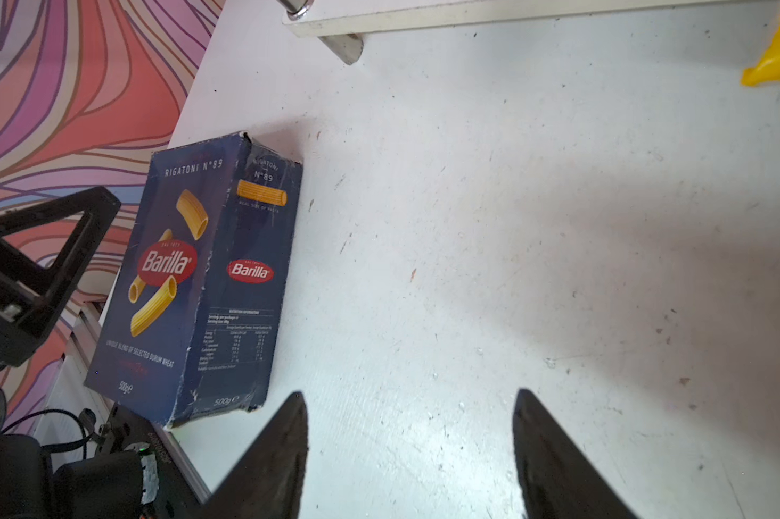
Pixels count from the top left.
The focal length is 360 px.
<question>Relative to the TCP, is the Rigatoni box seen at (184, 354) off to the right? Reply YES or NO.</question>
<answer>NO.</answer>
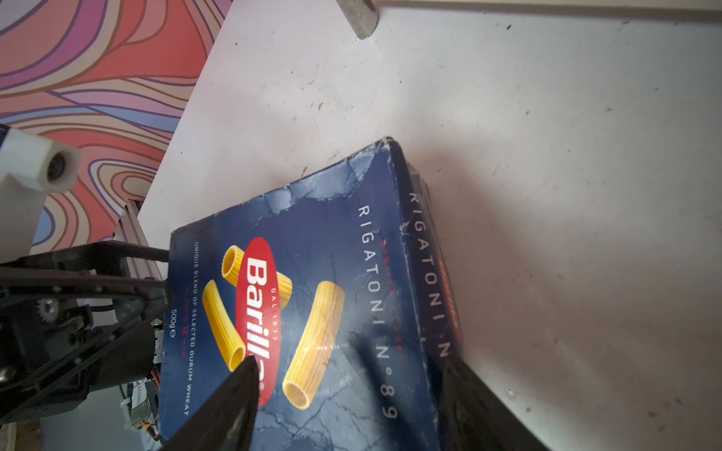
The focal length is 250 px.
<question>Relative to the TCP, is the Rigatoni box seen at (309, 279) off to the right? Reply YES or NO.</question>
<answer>NO.</answer>
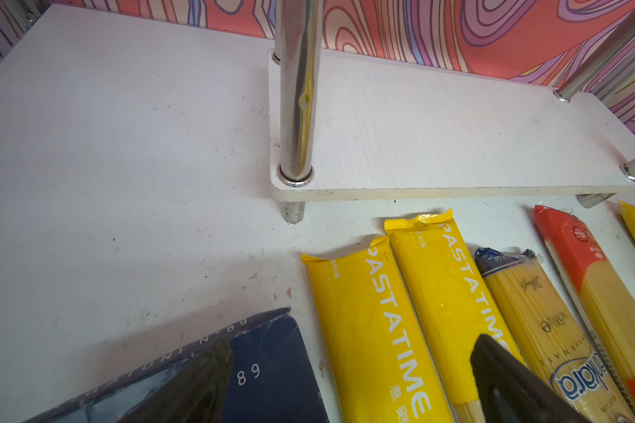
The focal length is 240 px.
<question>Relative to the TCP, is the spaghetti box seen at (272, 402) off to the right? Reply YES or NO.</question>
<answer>NO.</answer>
